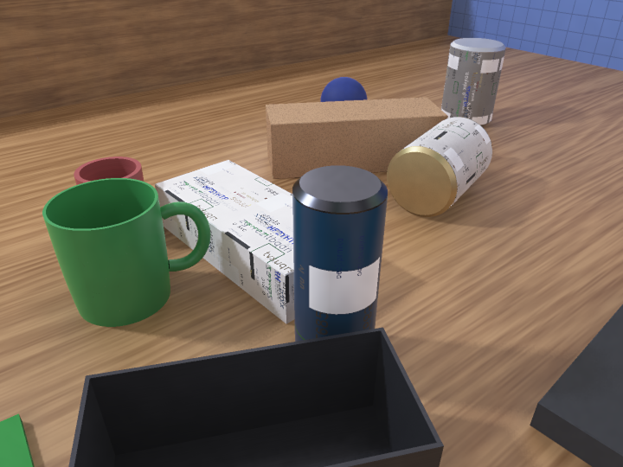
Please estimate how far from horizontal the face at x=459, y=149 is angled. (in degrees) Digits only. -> 37
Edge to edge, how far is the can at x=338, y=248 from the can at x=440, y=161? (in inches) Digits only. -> 7
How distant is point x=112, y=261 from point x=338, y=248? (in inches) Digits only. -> 7
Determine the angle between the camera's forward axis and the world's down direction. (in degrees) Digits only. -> 58
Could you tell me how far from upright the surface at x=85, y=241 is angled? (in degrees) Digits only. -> 0
